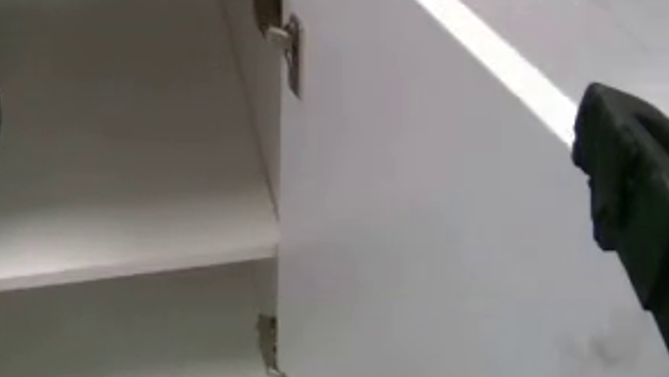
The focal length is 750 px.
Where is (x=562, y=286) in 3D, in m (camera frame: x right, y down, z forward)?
(0.081, 0.035, 0.288)

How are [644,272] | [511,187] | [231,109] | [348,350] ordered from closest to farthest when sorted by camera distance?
[644,272] < [511,187] < [348,350] < [231,109]

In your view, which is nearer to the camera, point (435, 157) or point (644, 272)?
point (644, 272)

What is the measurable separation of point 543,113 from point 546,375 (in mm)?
106

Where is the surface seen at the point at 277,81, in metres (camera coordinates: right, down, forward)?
(-0.046, -0.082, 0.565)

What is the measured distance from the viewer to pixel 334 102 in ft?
1.476

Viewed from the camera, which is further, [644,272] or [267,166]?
[267,166]

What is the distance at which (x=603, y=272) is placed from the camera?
10.41 inches

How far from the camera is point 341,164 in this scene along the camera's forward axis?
18.24 inches

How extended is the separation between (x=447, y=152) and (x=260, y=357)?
57.9 centimetres

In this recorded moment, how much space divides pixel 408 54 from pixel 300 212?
0.824 ft

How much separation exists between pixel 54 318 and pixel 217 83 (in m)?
0.347

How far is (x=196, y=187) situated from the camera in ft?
2.260

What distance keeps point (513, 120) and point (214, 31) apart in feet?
2.015

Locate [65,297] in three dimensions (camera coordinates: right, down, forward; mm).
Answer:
(-328, 133, 881)

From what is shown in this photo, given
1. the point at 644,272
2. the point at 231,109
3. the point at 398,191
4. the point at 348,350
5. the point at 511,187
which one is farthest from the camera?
the point at 231,109

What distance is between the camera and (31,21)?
2.777 feet

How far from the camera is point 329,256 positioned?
0.537 m

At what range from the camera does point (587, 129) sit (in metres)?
0.127

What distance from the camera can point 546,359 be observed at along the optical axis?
31.0 centimetres

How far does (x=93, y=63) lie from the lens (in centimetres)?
80.4

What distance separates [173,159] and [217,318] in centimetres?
25.1

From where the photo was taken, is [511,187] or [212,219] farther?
[212,219]
